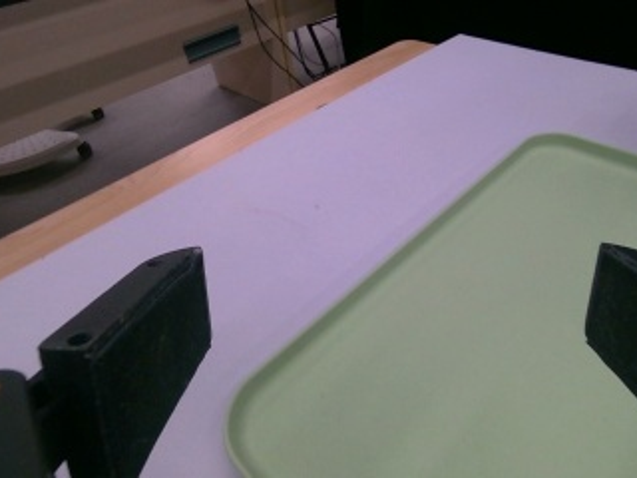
Please tell me the depth of the point at [620, 100] as seen from the camera. Report lengths in feet. Answer in JSON.
Answer:
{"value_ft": 1.4}
Please tell me the depth of the point at [100, 116] as seen from the camera. Report lengths in feet. Answer in JSON.
Answer:
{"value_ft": 6.3}
Please tell me the depth of the point at [106, 114] as seen from the camera. Report lengths in feet. Answer in JSON.
Answer:
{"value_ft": 6.4}
Please tell me the depth of the point at [626, 255] as seen from the camera. Report lengths in feet. Answer in JSON.
Answer:
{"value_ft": 0.3}
Please tell me the depth of the point at [365, 42] as seen from the camera. Report lengths in feet. Answer in JSON.
Answer:
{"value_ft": 4.5}
